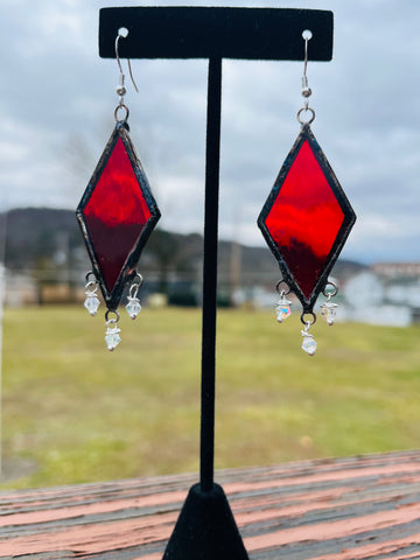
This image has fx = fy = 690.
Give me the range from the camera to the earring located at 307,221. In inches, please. 7.5 in
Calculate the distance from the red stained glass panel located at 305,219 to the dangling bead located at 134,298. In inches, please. 2.0 in
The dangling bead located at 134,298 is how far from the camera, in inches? 7.4 in
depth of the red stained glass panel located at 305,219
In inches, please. 7.5 in
